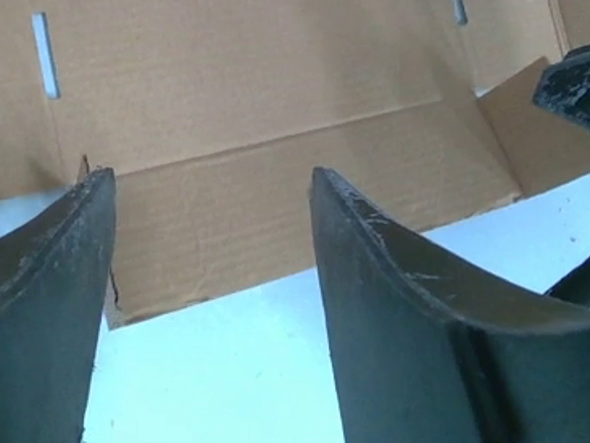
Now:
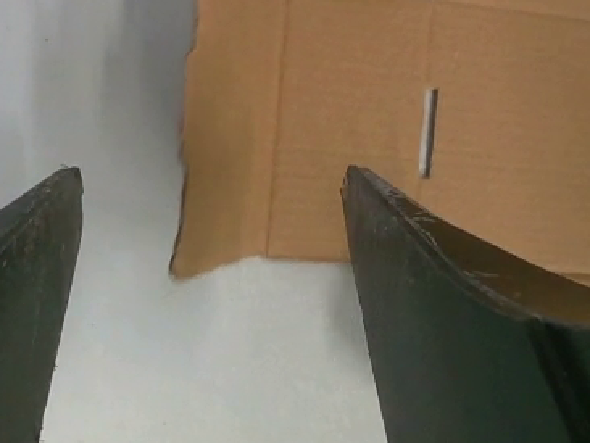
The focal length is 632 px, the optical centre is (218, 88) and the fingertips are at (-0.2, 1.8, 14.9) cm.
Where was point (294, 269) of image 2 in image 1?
out of view
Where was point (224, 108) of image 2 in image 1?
out of view
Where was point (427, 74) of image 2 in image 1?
[30, 0]
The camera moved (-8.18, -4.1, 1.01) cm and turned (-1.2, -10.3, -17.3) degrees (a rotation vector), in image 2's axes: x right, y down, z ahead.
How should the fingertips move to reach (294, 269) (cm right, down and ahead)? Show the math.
Same point in image 1: out of view, so can't triangulate
Depth by eye ≈ 20.0 cm
Right of the camera = (x - centre x) · depth / focal length = (294 - 218) · 20.0 / 632 = 2.4 cm
Down from the camera = (y - centre y) · depth / focal length = (269 - 88) · 20.0 / 632 = 5.7 cm
From the fingertips = (right, down, depth) - fingertips = (2.4, 5.7, 20.0) - (-0.2, 1.8, 14.9) = (2.6, 3.9, 5.1) cm
Between the fingers? no
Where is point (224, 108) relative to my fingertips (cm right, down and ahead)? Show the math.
Same point in image 1: out of view, so can't triangulate
Depth by eye ≈ 18.9 cm
Right of the camera = (x - centre x) · depth / focal length = (224 - 218) · 18.9 / 632 = 0.2 cm
Down from the camera = (y - centre y) · depth / focal length = (108 - 88) · 18.9 / 632 = 0.6 cm
From the fingertips = (right, down, depth) - fingertips = (0.2, 0.6, 18.9) - (-0.2, 1.8, 14.9) = (0.4, -1.2, 4.0) cm
Between the fingers? no
